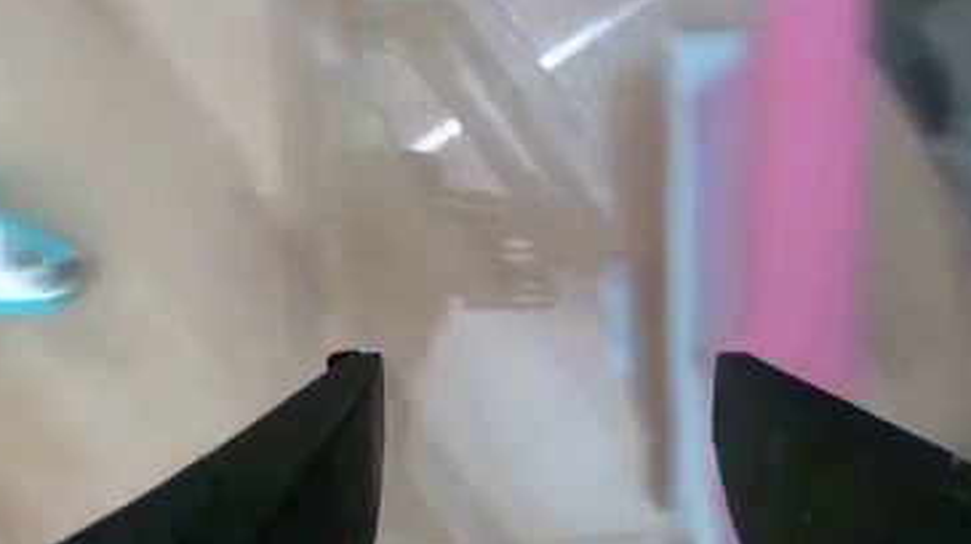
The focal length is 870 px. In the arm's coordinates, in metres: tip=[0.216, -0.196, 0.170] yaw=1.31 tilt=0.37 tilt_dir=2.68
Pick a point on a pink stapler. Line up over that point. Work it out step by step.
Pink stapler: at (804, 217)
Spot straight below the gripper: (468, 312)
Error right in the image ≈ 0.084 m
Error up in the image ≈ 0.028 m
Image right, in the arm's axes = (cos(yaw), sin(yaw)) = (cos(1.31), sin(1.31)) = (0.258, 0.966)
Image up, in the arm's axes = (-sin(yaw), cos(yaw)) = (-0.966, 0.258)
Move = error right × image right + error up × image up = 0.084 × (0.258, 0.966) + 0.028 × (-0.966, 0.258) = (-0.005, 0.088) m
New position = tip + move = (0.216, -0.196) + (-0.005, 0.088) = (0.211, -0.108) m
Length of the move = √((-0.005)² + 0.088²) = 0.088 m
Lined up to begin with (within 0.02 m)? 0.088 ≥ 0.02, so no
